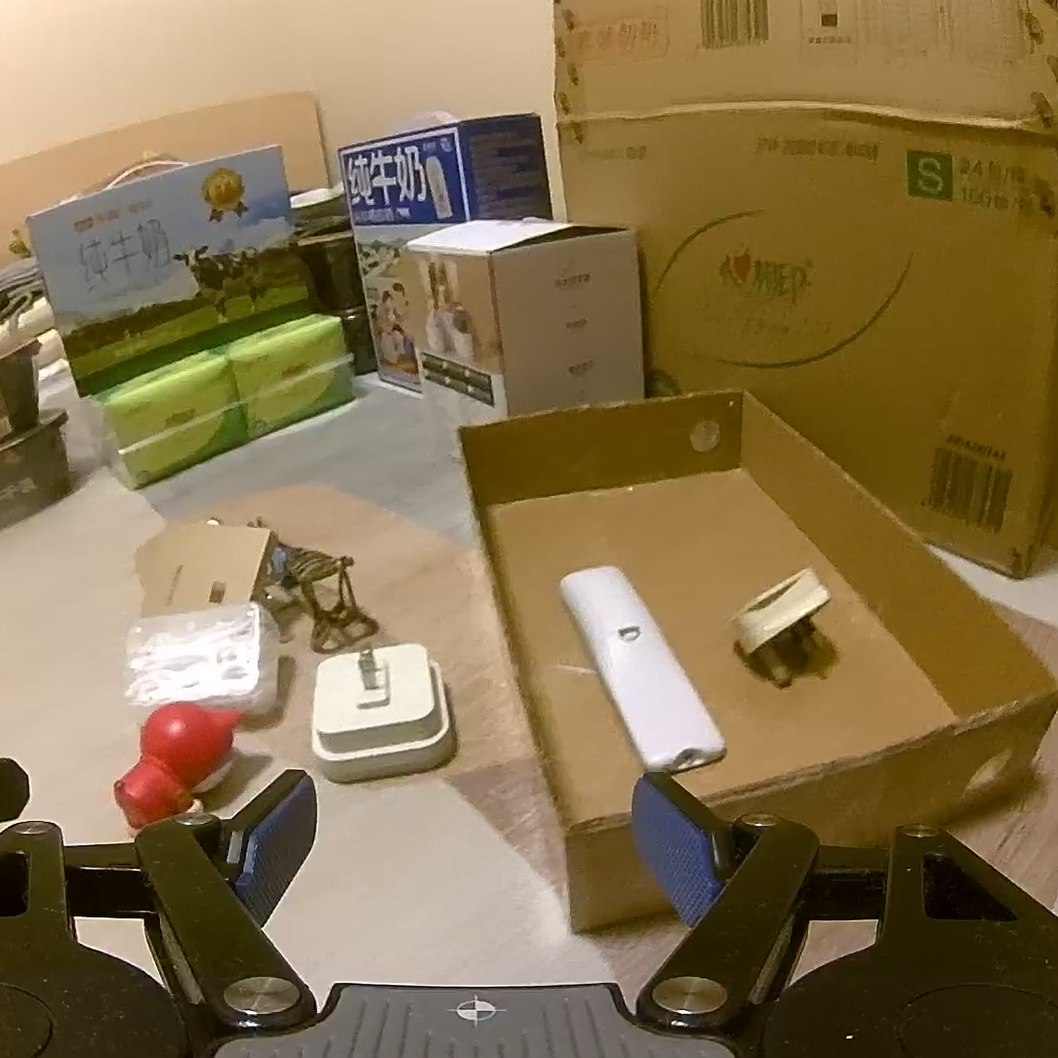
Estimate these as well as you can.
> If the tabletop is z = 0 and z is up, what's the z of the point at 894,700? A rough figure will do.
about 0 mm
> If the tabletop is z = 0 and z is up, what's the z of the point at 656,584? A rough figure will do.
about 0 mm
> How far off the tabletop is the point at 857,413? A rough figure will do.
about 75 mm
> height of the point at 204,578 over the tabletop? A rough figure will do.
about 37 mm
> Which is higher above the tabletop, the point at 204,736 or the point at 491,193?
the point at 491,193
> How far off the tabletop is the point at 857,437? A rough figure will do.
about 58 mm
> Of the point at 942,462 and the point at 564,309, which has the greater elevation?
the point at 564,309
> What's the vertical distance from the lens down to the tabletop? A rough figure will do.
about 248 mm
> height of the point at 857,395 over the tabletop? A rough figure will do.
about 88 mm
